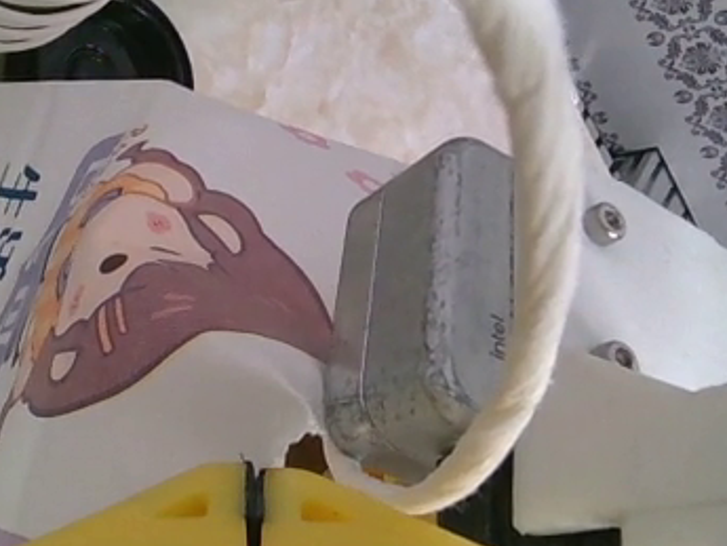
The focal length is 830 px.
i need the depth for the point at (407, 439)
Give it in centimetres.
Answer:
10.1
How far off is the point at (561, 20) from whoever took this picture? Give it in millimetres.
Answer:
760
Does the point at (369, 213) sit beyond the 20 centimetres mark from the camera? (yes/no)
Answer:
no
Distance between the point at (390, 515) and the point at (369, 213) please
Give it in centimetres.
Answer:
5.1
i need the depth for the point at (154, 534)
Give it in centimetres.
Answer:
7.4
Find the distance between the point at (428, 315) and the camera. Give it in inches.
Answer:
3.9
